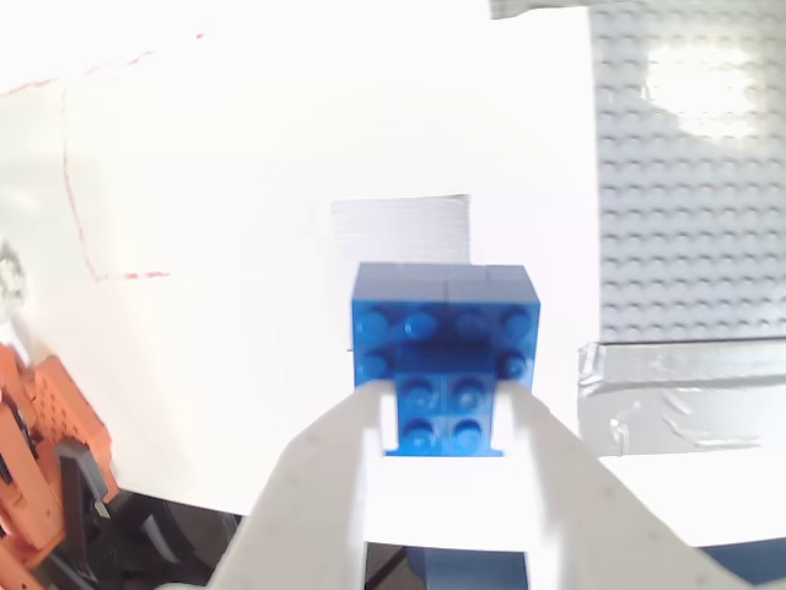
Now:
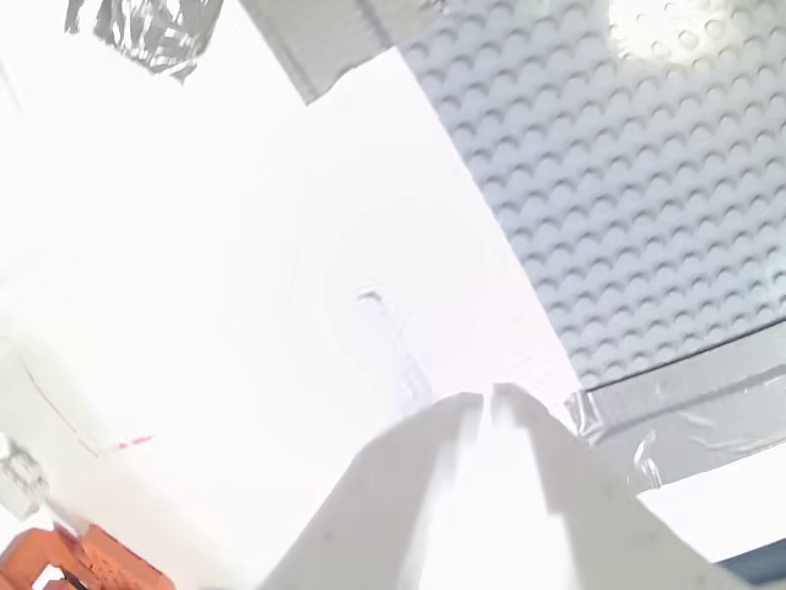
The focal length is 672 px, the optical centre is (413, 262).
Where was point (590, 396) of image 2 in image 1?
[603, 349]
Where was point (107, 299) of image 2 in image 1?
[193, 129]
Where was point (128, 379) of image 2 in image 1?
[175, 211]
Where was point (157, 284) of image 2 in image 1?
[255, 129]
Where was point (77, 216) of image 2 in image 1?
[200, 45]
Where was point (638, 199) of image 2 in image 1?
[700, 198]
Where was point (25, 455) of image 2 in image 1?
[14, 261]
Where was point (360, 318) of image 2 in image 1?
[439, 217]
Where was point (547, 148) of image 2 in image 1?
[648, 132]
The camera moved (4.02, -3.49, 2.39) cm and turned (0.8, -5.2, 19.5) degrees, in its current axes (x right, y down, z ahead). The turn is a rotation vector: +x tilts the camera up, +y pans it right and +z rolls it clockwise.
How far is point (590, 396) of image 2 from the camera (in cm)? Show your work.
Same point in image 1: (603, 349)
Lens distortion: too large to triangulate
Depth by eye ≈ 19.5 cm
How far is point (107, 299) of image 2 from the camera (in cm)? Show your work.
Same point in image 1: (193, 129)
Lens distortion: too large to triangulate
Depth by eye ≈ 22.9 cm
